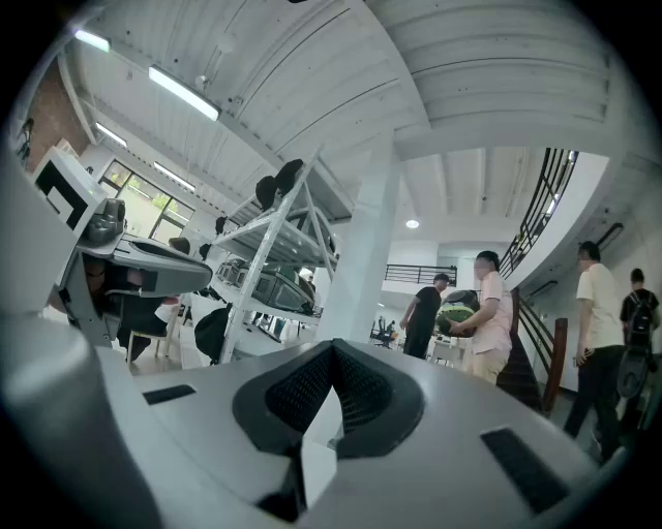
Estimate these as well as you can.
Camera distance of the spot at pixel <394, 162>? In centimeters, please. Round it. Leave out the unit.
112

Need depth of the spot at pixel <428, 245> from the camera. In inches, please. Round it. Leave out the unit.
217

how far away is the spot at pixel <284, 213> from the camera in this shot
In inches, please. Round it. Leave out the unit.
27

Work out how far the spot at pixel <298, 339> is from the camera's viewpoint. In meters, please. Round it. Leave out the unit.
3.33

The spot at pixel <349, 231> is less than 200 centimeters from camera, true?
Yes.

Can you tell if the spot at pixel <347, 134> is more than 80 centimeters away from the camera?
Yes.

